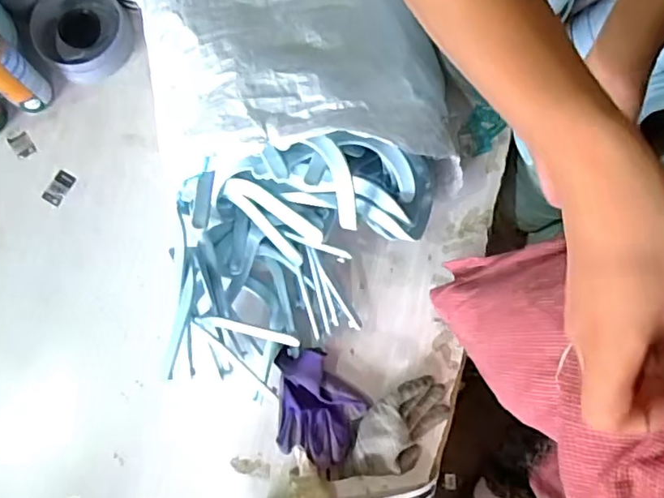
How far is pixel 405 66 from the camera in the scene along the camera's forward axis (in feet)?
2.29

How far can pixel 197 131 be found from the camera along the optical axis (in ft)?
2.23

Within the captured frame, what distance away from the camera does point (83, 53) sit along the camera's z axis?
87.7cm

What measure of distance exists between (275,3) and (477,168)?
1.288 ft

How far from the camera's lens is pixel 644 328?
0.27 meters

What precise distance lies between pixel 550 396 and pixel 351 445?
0.43m

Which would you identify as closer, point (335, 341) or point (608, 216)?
point (608, 216)

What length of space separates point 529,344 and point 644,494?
0.494 ft

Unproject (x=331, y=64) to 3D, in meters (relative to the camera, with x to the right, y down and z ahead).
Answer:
(-0.001, -0.213, 0.645)

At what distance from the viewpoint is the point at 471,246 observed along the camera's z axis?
0.85 metres

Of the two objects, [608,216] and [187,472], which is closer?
[608,216]

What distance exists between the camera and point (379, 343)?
2.722ft

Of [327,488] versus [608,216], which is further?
[327,488]

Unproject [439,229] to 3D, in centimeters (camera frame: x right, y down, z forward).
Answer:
(16.2, -3.0, 84.8)

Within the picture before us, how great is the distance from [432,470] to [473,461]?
528 millimetres

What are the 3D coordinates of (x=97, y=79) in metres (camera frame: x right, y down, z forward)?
(-0.378, -0.273, 0.888)

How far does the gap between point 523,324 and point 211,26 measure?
495 millimetres

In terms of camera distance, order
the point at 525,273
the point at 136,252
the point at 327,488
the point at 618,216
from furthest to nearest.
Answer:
the point at 136,252 > the point at 327,488 > the point at 525,273 > the point at 618,216

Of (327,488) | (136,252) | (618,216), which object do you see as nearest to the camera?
(618,216)

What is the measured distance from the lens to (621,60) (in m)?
0.37

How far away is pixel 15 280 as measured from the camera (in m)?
0.84

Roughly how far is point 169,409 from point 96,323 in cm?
17.1

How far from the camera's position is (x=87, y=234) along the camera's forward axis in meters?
0.85
